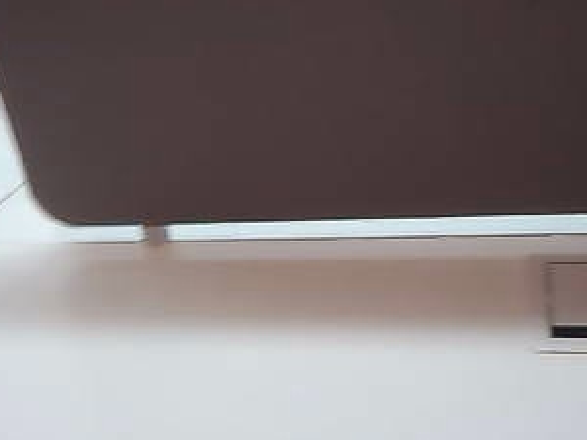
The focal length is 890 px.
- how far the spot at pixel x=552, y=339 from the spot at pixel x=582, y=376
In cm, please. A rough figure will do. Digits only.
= 4
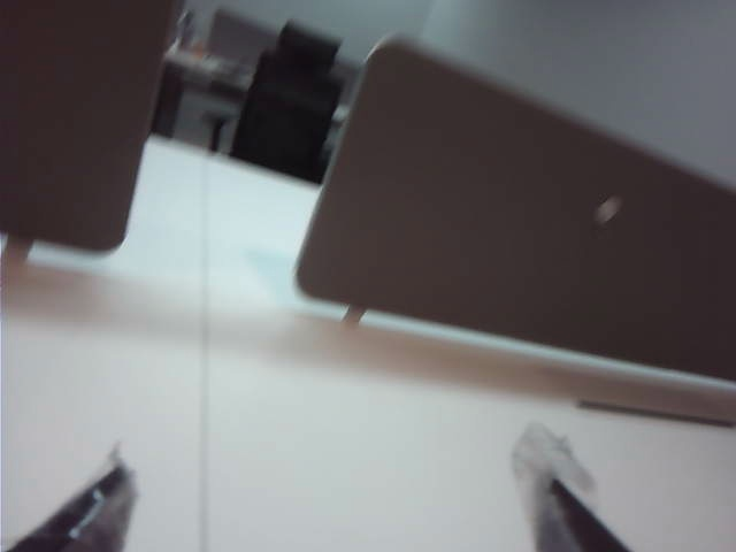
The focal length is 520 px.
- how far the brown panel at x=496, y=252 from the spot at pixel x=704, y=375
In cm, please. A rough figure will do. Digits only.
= 59
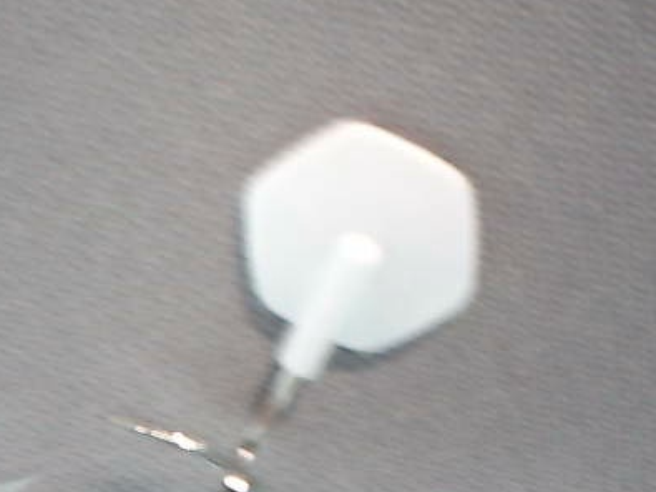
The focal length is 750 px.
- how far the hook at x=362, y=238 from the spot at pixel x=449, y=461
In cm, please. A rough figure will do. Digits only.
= 4
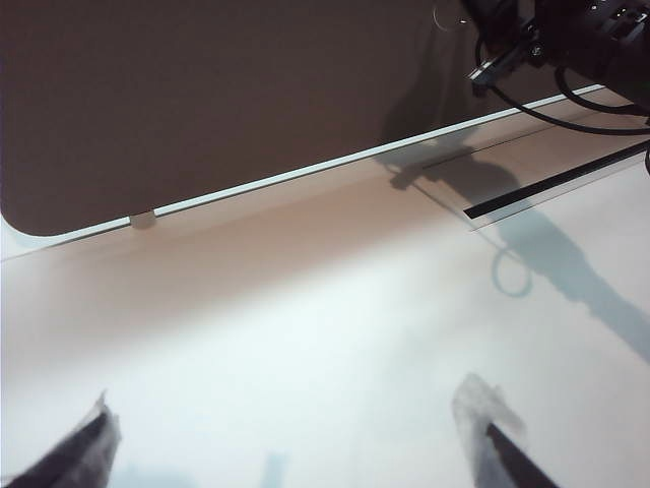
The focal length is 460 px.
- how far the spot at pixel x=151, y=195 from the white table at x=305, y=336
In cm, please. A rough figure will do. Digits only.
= 19
